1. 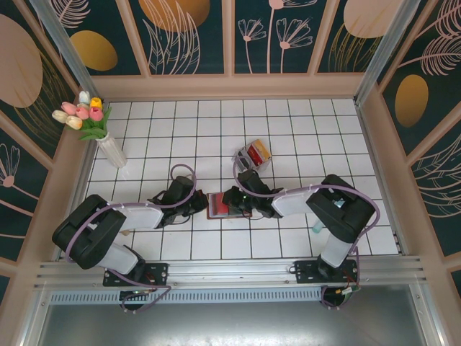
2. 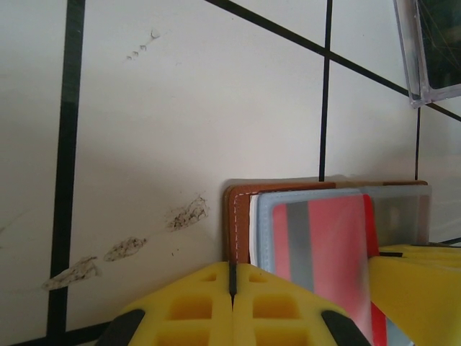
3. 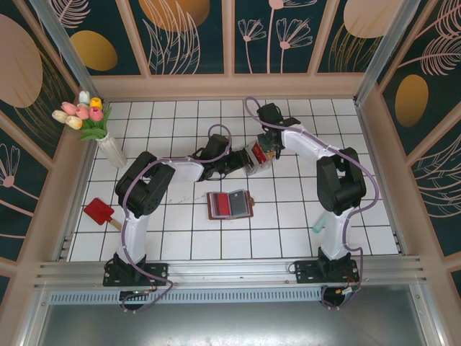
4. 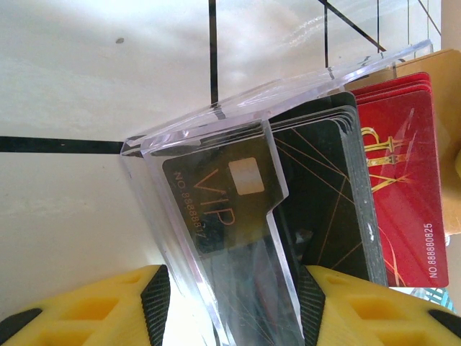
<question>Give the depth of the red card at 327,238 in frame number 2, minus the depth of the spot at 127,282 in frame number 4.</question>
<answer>3.4 cm.</answer>
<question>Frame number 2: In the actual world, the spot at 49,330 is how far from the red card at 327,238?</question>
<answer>9.4 cm.</answer>
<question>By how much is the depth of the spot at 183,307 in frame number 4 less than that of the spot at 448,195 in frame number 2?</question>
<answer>11.2 cm.</answer>
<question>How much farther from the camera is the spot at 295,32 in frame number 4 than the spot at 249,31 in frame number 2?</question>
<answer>6.0 cm.</answer>
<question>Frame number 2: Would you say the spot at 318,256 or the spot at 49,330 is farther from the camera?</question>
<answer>The spot at 318,256.</answer>
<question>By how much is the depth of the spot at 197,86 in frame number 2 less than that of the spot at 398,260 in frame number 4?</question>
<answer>2.3 cm.</answer>
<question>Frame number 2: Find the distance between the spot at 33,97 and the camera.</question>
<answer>6.5 cm.</answer>
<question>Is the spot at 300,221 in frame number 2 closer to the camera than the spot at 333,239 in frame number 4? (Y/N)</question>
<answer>N.</answer>
